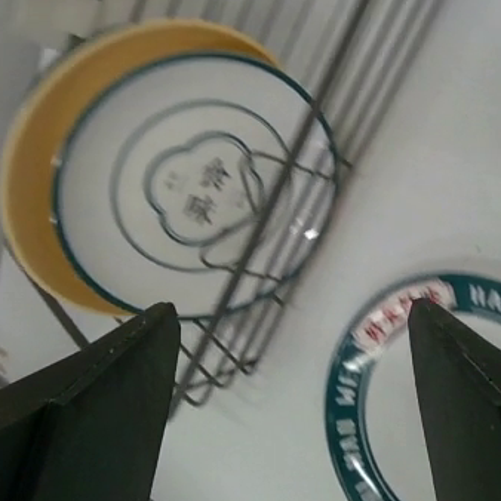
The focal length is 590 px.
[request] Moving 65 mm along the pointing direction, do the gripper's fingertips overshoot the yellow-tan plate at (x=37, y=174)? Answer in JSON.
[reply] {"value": false}
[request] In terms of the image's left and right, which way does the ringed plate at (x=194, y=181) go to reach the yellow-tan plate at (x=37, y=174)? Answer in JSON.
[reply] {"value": "left"}
